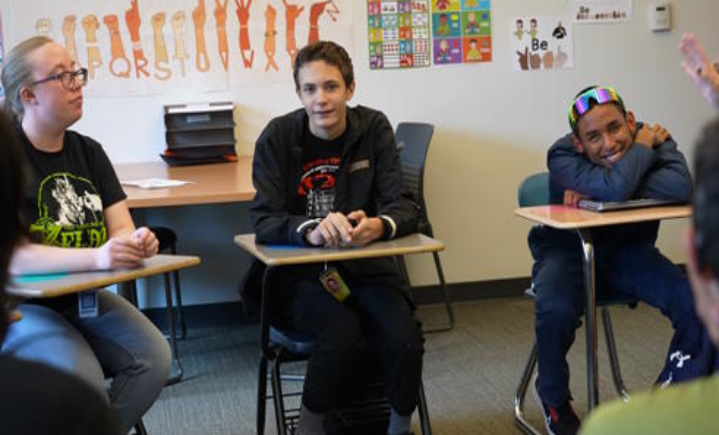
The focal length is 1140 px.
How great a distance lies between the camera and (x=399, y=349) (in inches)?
124

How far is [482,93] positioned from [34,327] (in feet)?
10.6

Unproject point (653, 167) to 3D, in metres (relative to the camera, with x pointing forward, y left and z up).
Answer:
(3.46, -0.90, 0.15)

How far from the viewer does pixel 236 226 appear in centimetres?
542

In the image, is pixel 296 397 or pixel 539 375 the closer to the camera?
pixel 539 375

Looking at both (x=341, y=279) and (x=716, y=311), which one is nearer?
(x=716, y=311)

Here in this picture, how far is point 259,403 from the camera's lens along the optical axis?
137 inches

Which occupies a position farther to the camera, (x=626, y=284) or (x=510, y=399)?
(x=510, y=399)

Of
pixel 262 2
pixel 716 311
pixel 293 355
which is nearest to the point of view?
pixel 716 311

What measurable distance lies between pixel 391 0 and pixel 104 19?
4.37 ft

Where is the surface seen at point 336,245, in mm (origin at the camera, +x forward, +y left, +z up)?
(3079, 63, -75)

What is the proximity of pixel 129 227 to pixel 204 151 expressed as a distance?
2.09 m

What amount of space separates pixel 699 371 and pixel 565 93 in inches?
109

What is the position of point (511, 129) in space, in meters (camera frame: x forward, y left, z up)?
(5.59, -0.75, 0.43)

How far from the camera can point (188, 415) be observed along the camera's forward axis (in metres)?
4.06

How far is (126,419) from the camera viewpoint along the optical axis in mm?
2853

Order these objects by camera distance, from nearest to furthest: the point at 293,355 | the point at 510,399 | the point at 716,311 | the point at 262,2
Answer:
1. the point at 716,311
2. the point at 293,355
3. the point at 510,399
4. the point at 262,2

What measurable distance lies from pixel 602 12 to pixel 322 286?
2.93m

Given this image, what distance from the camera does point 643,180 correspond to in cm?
339

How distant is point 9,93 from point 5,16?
7.67 feet

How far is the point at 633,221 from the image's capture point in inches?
127

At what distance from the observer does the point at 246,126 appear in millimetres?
5370

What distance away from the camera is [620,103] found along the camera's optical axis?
352cm
